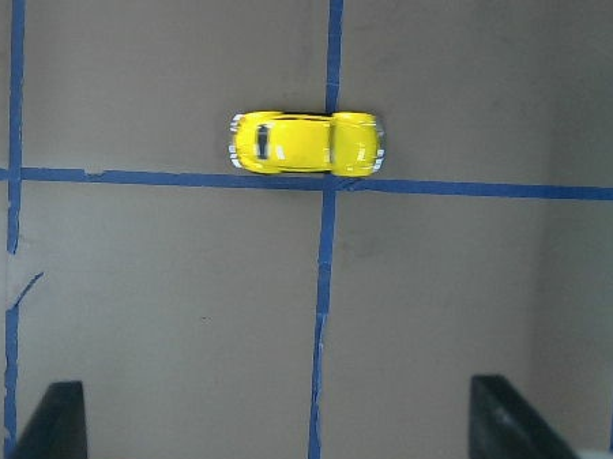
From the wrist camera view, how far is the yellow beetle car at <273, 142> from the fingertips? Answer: 311 millimeters
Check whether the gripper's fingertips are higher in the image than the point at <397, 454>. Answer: yes
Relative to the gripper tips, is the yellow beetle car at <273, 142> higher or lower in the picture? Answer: higher
